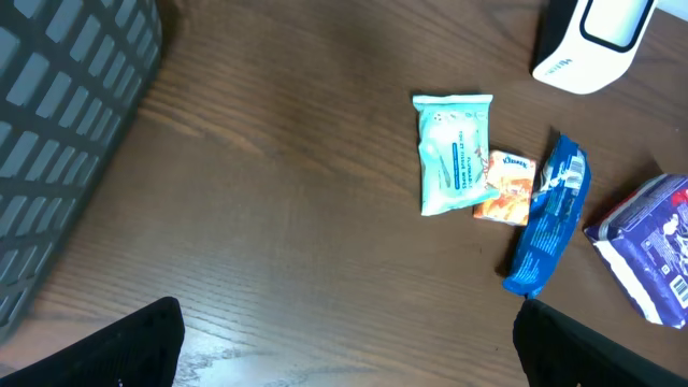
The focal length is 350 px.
From where the picture was taken, the purple pack is about 0.37 meters away.
I need to move sideways to line up with the pale green packet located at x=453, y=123, and the move is 0.11 meters to the right.
For the fingers to line up with the purple pack, the hand should shift 0.32 meters to the right.
For the fingertips to be even with the pale green packet, the arm must advance 0.29 meters.
